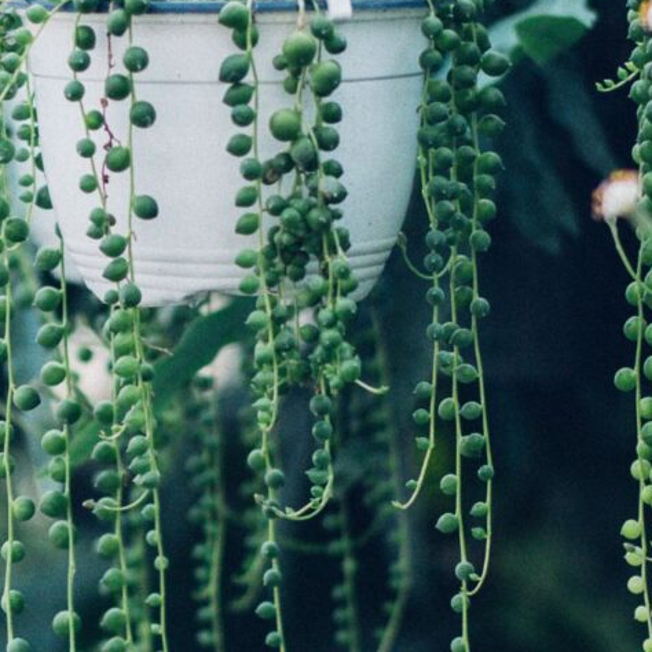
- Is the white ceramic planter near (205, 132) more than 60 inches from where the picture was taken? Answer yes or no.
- No.
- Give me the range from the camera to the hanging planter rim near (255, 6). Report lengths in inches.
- 42.9 inches.
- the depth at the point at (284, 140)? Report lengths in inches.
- 42.7 inches.
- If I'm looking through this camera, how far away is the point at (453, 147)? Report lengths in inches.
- 45.5 inches.
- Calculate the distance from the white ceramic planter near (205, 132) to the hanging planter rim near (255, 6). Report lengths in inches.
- 2.4 inches.
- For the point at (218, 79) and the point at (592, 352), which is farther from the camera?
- The point at (592, 352).
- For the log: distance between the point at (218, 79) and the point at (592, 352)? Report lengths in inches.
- 20.5 inches.
